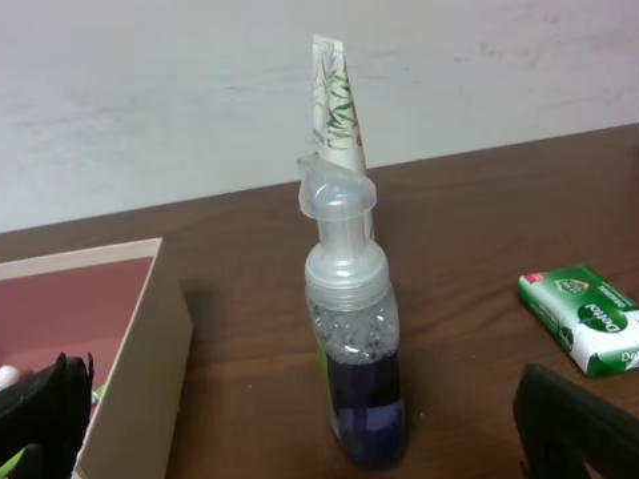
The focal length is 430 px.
For a person facing the camera, which one is on their right, the bottle at pixel x=348, y=281 or the green packet at pixel x=614, y=338?
The bottle.
If a laser pointer's dot moved from the bottle at pixel x=348, y=281 to the green packet at pixel x=614, y=338 on a screen displaying this picture, would it travel left or right?
Right.
